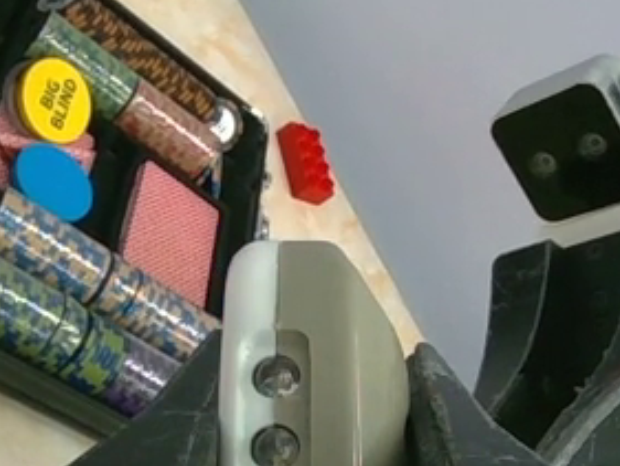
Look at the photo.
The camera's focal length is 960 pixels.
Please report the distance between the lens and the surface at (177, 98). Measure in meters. Approximately 0.652 m
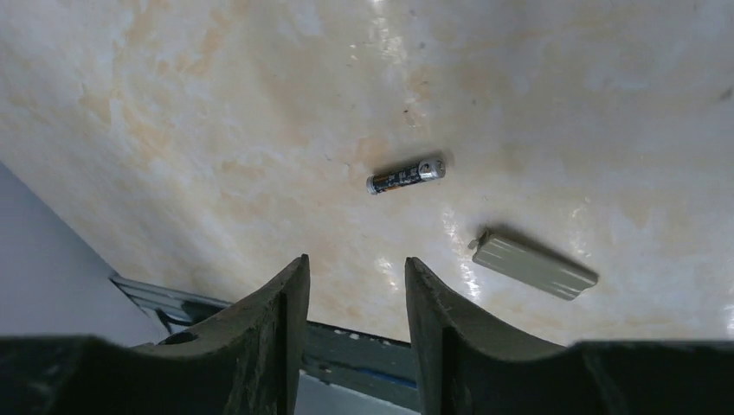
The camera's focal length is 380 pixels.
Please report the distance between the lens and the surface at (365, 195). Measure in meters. Approximately 0.214 m
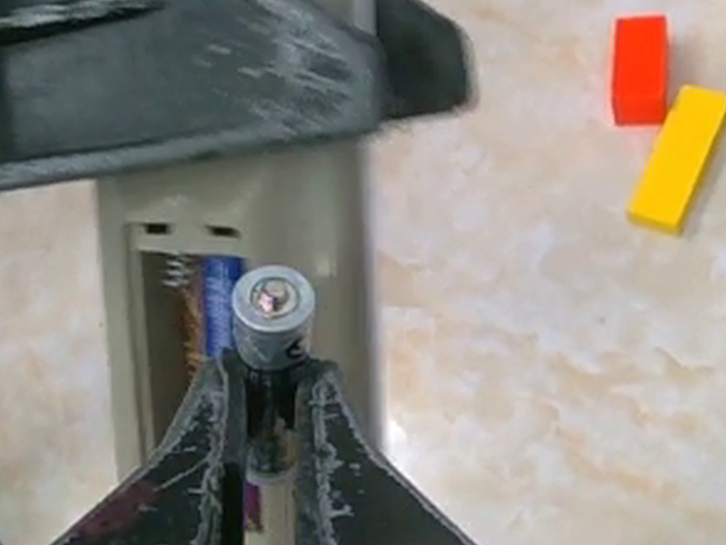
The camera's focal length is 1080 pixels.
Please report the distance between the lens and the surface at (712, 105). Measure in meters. Approximately 0.528 m
